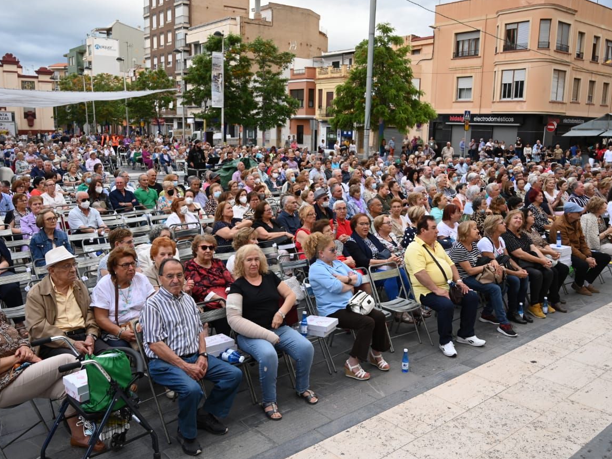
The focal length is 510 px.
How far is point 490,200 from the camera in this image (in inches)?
391

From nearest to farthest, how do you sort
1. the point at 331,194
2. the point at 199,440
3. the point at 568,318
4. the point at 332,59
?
the point at 199,440 < the point at 568,318 < the point at 331,194 < the point at 332,59

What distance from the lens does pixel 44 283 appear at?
4.35 m

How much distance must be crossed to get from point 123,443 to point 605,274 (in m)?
8.54

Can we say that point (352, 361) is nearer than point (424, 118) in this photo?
Yes

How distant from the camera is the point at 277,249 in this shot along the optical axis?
6989mm

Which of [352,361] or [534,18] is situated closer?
[352,361]

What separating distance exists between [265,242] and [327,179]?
7196 mm

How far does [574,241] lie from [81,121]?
69.5 meters

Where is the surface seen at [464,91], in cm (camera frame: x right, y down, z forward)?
(1127, -981, 3587)

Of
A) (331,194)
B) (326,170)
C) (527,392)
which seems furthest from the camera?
(326,170)

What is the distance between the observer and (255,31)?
183 feet

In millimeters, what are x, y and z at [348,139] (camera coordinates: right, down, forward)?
(2510, -5267, 29727)

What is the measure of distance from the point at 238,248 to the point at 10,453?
8.55 feet

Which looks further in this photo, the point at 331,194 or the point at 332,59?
the point at 332,59

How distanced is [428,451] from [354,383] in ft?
4.01

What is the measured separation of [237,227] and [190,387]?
3.40 m

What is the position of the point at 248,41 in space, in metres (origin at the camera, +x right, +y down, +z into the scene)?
(-6.13, -20.06, 54.12)

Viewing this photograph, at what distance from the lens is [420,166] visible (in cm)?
1683

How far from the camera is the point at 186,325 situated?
419 cm

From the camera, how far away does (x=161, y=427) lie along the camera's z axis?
4.26 m

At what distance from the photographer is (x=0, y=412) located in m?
4.50

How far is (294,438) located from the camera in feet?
13.4
